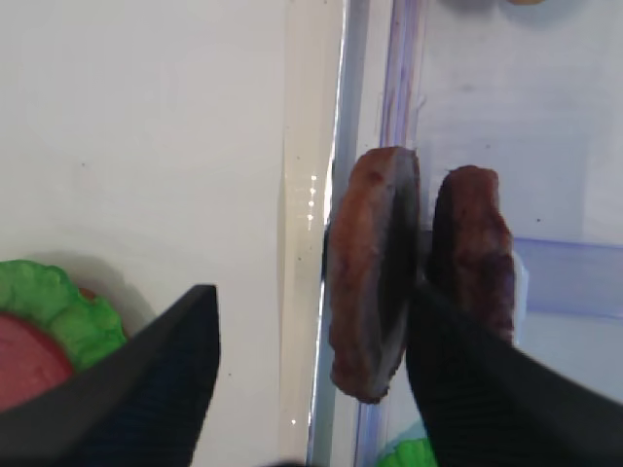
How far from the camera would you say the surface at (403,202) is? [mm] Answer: 173 mm.
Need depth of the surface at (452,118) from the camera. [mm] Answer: 220 mm.
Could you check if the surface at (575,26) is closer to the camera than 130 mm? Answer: No.
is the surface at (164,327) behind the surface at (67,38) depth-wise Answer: No.
